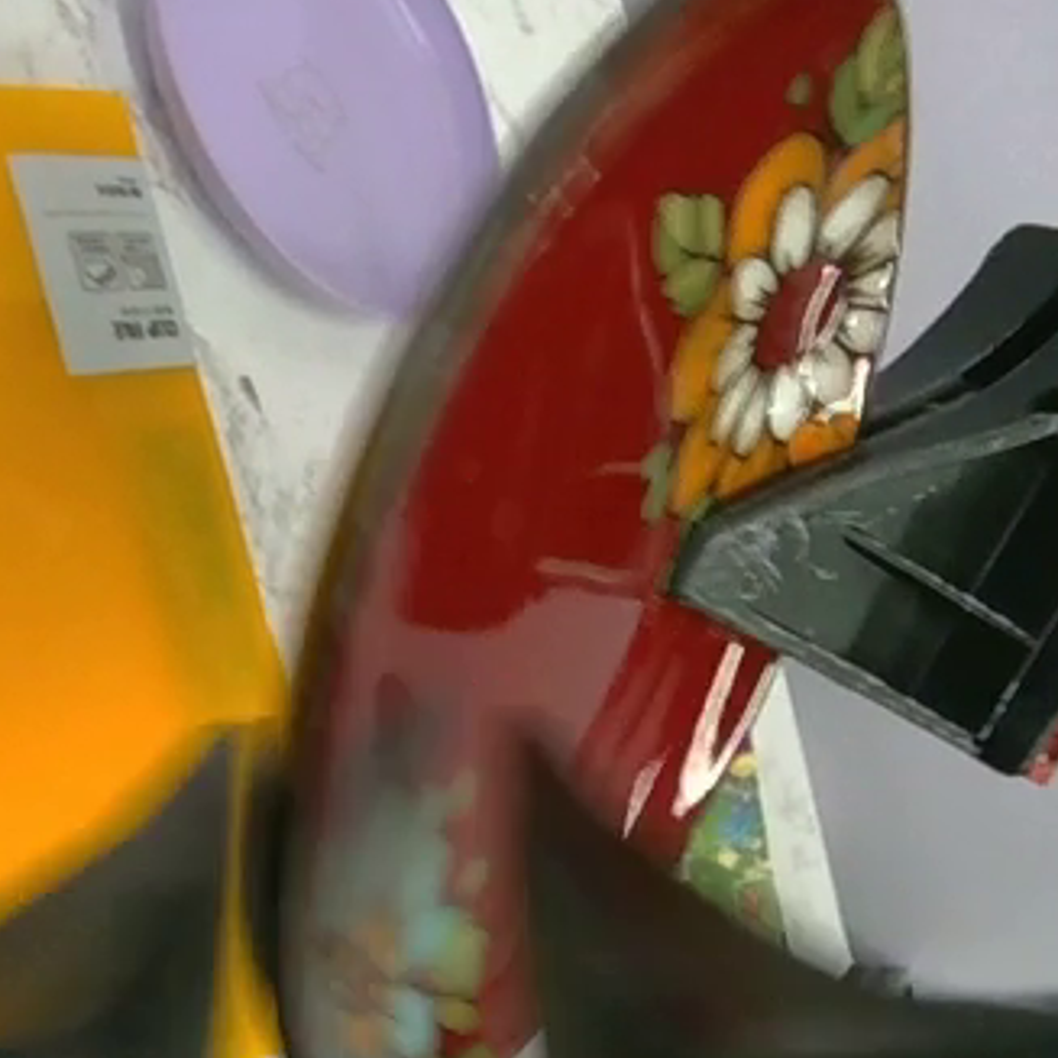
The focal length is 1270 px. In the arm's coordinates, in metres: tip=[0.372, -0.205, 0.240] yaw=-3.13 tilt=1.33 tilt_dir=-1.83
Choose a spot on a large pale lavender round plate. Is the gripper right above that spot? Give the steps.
Large pale lavender round plate: pixel (315, 72)
Where the gripper would land: (374, 744)
Gap right in the image ≈ 0.191 m (measured parallel to the ground, though from here the point appears left of the landing spot)
Gap up in the image ≈ 0.346 m
Image right, in the arm's axes = (cos(yaw), sin(yaw)) = (cos(-3.13), sin(-3.13)) = (-1.000, -0.012)
Image up, in the arm's axes = (-sin(yaw), cos(yaw)) = (0.012, -1.000)
Move = gap right × image right + gap up × image up = 0.191 × (-1.000, -0.012) + 0.346 × (0.012, -1.000) = (-0.187, -0.348) m
Goal = tip + move = (0.372, -0.205) + (-0.187, -0.348) = (0.185, -0.553) m
Length of the move = √((-0.187)² + (-0.348)²) = 0.395 m
Lined up (within 0.02 m)? 0.395 ≥ 0.02, so no
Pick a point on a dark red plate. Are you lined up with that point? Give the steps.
Dark red plate: pixel (651, 331)
Where the gripper would land: (374, 744)
Gap right in the image ≈ 0.022 m
Gap up in the image ≈ 0.053 m
Image right, in the arm's axes = (cos(yaw), sin(yaw)) = (cos(-3.13), sin(-3.13)) = (-1.000, -0.012)
Image up, in the arm's axes = (-sin(yaw), cos(yaw)) = (0.012, -1.000)
Move = gap right × image right + gap up × image up = 0.022 × (-1.000, -0.012) + 0.053 × (0.012, -1.000) = (-0.021, -0.053) m
Goal = tip + move = (0.372, -0.205) + (-0.021, -0.053) = (0.351, -0.258) m
Length of the move = √((-0.021)² + (-0.053)²) = 0.057 m
Lined up (within 0.02 m)? 0.057 ≥ 0.02, so no
